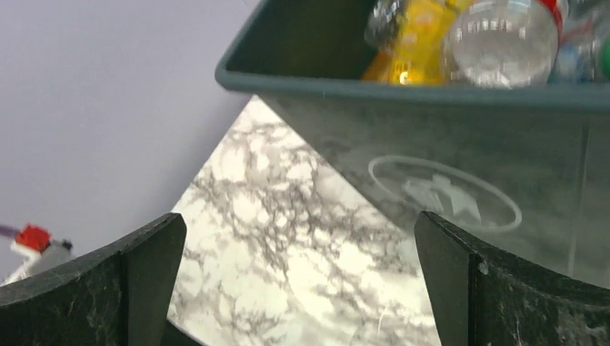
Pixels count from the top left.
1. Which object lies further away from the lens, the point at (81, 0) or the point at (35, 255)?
The point at (81, 0).
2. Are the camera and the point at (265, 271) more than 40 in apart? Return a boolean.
False
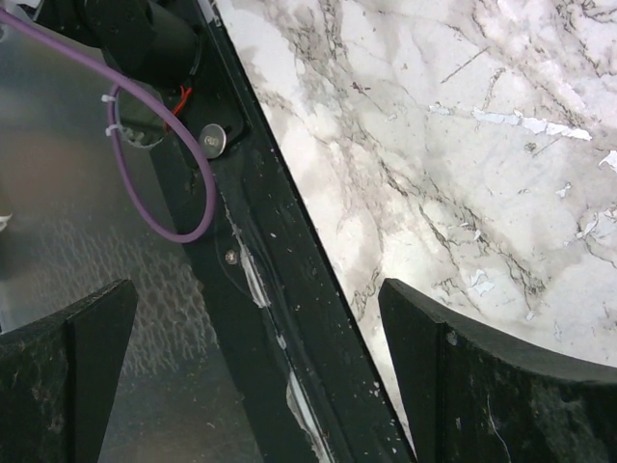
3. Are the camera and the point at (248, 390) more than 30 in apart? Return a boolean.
False
